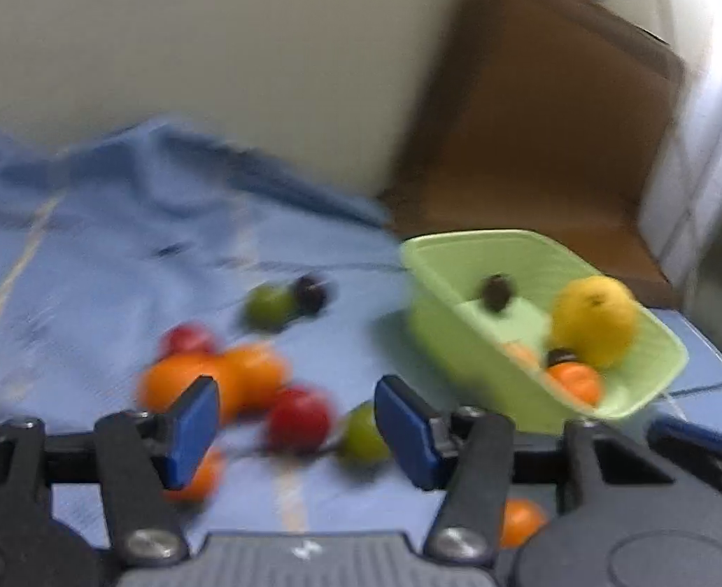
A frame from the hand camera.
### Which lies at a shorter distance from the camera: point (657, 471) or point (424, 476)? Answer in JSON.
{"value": "point (657, 471)"}

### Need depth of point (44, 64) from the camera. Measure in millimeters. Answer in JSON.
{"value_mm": 312}

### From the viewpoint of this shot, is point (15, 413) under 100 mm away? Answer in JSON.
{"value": false}

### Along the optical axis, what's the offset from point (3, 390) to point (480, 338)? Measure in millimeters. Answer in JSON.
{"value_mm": 69}

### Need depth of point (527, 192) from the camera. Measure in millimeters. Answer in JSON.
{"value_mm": 519}

